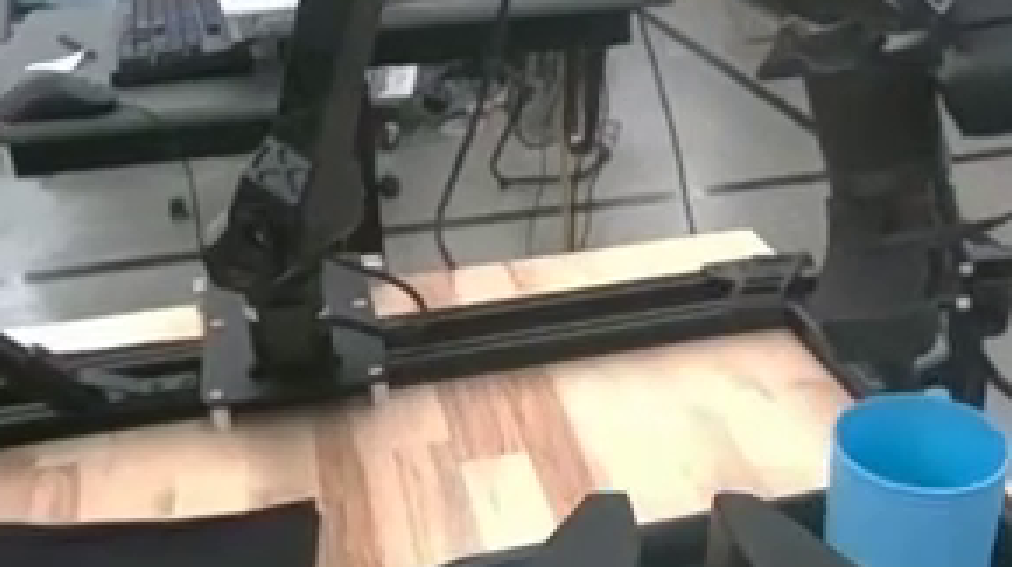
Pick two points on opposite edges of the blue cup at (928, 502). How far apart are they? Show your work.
Physical span ~ 7.9 cm
Edge pixels: (830, 487), (999, 513)
Apparent span = sqrt((999 - 830)**2 + (513 - 487)**2) = 171 px
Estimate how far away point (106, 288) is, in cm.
277.1
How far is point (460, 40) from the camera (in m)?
1.208
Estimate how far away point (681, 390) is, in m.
0.783
